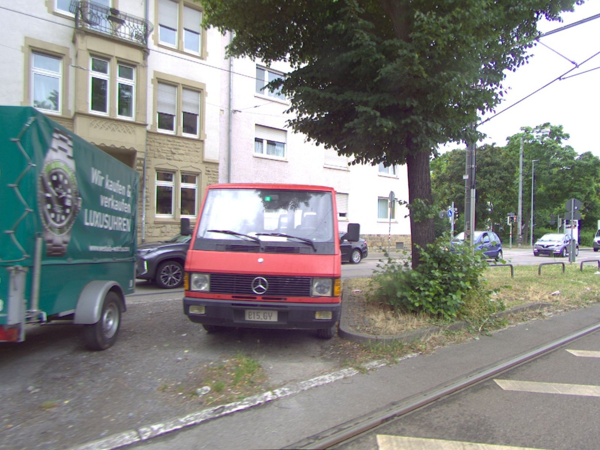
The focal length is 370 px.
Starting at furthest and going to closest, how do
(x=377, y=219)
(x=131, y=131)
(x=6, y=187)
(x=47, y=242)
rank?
(x=377, y=219)
(x=131, y=131)
(x=47, y=242)
(x=6, y=187)

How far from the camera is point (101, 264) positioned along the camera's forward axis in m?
4.59

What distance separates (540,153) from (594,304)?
3913cm

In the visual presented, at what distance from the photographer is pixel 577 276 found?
10.4 meters

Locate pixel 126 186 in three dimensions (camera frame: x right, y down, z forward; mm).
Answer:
(-2503, -533, 5311)

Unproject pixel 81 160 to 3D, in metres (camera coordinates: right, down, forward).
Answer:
(-2.44, -0.69, 4.10)

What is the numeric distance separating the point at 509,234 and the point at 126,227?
4891 centimetres

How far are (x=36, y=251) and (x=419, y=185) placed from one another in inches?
209

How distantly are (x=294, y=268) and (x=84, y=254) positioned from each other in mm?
2384

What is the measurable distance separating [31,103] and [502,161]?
43989mm

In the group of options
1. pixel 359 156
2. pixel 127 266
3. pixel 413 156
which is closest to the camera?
pixel 127 266

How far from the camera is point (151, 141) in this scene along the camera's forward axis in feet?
50.6

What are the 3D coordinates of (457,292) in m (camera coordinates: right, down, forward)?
(2.46, 1.01, 5.76)

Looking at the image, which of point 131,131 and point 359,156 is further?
point 131,131

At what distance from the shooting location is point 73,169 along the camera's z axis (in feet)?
12.9

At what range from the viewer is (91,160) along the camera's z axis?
169 inches

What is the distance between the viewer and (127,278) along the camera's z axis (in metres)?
5.34

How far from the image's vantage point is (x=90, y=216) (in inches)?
170

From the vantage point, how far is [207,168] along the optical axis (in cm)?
1688

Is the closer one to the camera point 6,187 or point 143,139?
point 6,187

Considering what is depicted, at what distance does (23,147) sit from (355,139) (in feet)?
14.3

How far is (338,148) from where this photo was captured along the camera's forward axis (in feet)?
23.4

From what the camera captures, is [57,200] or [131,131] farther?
[131,131]
